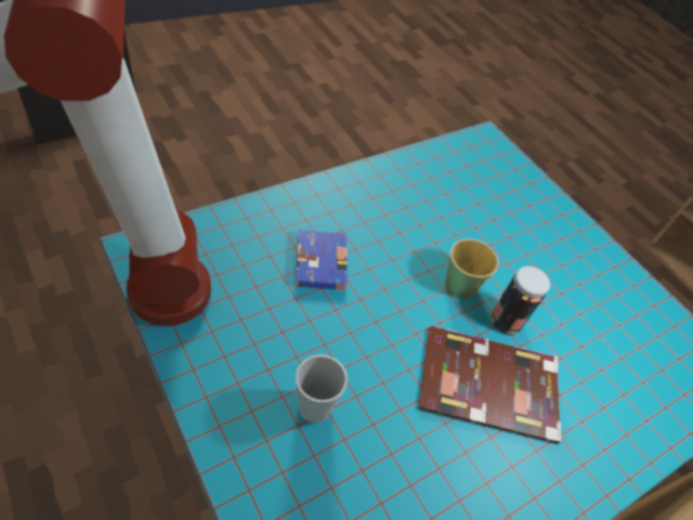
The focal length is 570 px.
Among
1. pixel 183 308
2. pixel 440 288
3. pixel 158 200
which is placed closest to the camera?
pixel 158 200

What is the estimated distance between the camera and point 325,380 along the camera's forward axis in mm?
896

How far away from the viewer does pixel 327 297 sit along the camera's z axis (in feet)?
3.432

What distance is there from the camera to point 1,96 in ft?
7.926

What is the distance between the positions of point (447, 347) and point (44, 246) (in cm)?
158.0

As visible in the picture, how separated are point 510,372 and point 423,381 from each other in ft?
0.525

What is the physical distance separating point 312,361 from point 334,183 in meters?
0.495

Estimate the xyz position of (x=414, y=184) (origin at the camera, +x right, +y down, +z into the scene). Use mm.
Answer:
(151, -168, 1267)

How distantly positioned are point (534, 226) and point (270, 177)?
1.347m

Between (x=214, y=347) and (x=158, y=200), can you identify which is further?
(x=214, y=347)

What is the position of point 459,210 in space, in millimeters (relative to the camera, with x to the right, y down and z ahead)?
(247, -107, 1236)

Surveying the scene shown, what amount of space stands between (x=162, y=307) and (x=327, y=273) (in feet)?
0.973

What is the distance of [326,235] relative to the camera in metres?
1.112

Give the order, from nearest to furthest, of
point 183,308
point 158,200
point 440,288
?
point 158,200 → point 183,308 → point 440,288

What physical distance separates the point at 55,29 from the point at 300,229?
64.5 centimetres

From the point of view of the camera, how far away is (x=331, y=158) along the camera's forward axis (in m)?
2.461

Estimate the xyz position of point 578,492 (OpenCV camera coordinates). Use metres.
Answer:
(0.362, 0.362, 0.883)

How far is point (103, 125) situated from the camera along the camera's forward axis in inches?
25.91

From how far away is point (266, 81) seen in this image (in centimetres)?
273.9

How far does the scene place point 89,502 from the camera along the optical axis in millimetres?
1496

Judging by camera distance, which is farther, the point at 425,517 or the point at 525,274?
the point at 525,274

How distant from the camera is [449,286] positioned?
3.530 feet

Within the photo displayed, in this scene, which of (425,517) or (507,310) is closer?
(425,517)
